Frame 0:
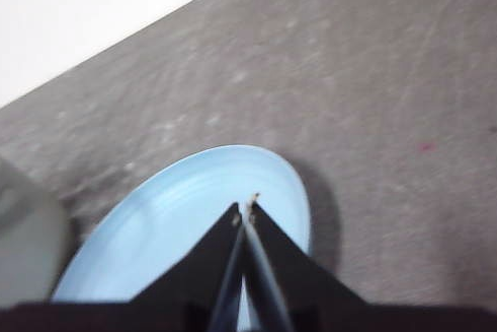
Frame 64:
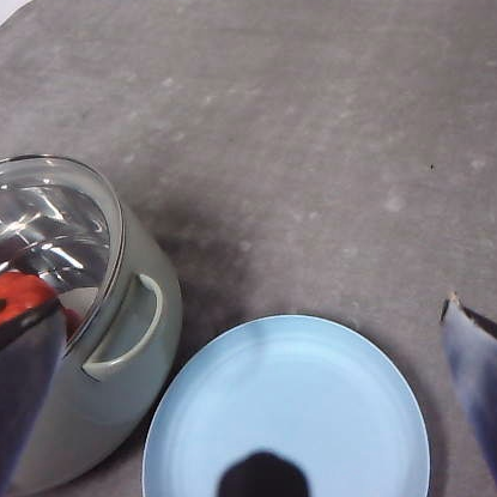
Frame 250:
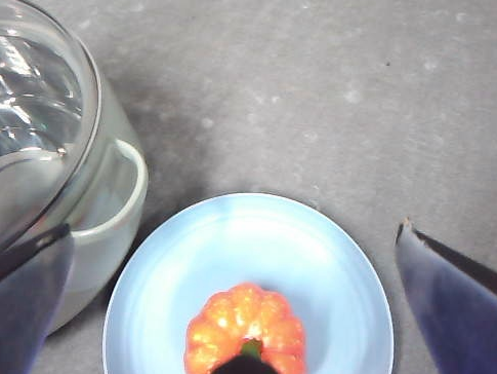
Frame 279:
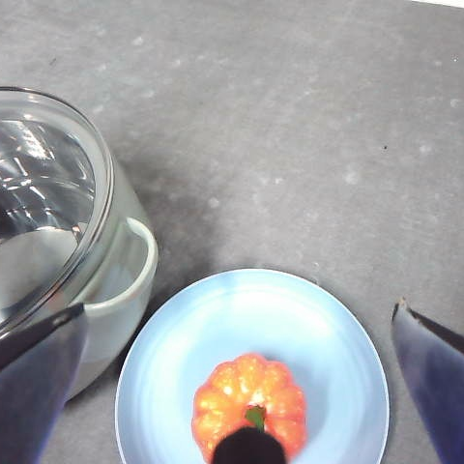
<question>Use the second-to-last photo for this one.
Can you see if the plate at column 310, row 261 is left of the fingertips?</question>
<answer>No</answer>
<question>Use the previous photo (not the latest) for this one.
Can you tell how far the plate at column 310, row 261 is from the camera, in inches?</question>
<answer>14.1 in or so.</answer>
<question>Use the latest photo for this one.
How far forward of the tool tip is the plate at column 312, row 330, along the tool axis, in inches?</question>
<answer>Estimated 7.5 in.</answer>
